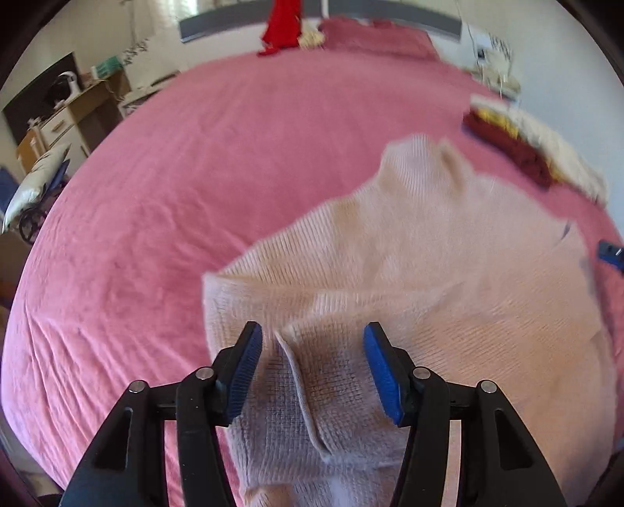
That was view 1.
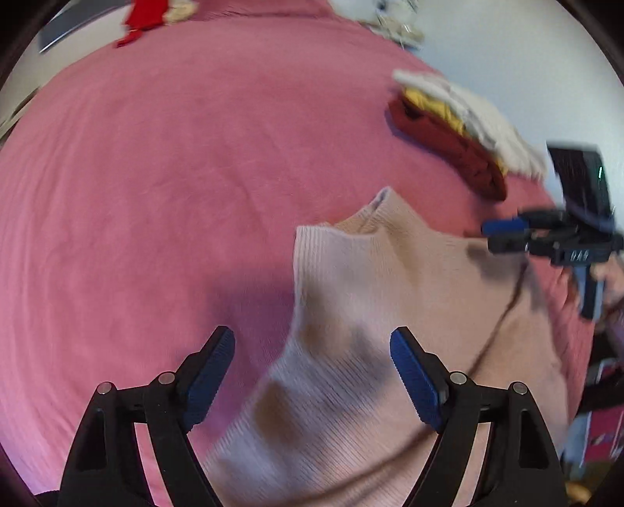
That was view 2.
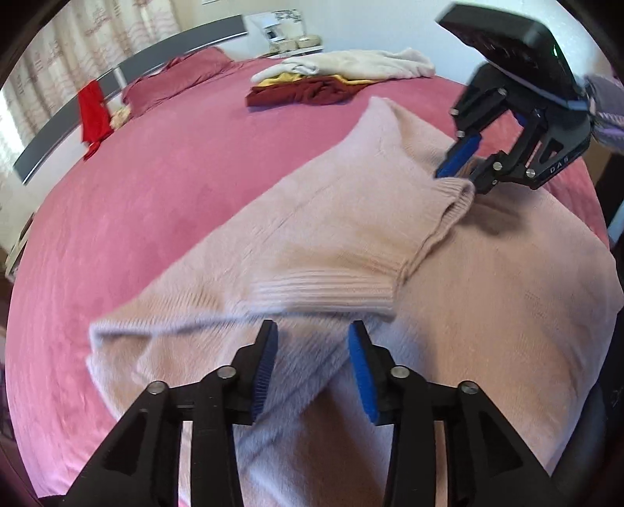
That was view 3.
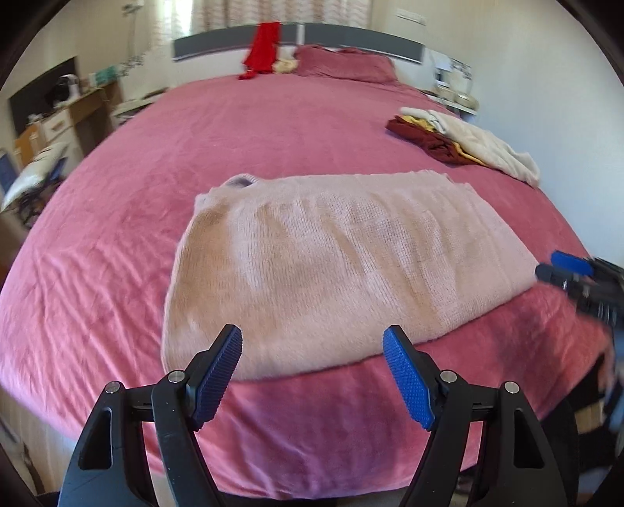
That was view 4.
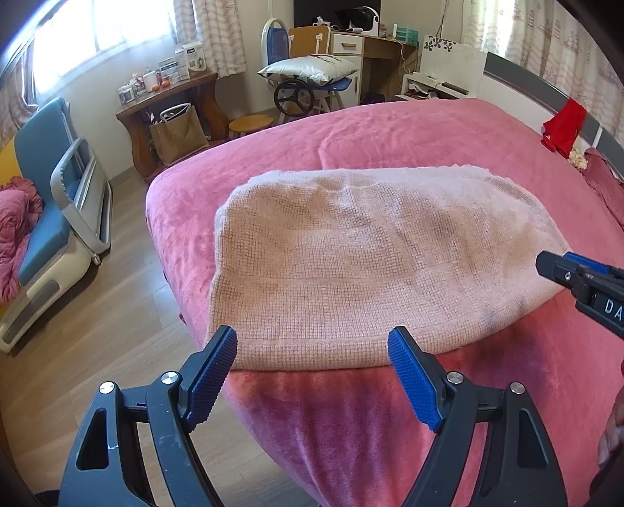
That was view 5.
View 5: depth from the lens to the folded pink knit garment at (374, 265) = 0.24 meters
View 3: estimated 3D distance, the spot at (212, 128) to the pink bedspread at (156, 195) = 0.19 meters
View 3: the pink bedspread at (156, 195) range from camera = 0.28 meters
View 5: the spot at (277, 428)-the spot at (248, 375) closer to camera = the spot at (277, 428)
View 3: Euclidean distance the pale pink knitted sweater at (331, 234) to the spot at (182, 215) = 0.18 meters
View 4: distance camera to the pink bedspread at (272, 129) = 0.48 meters
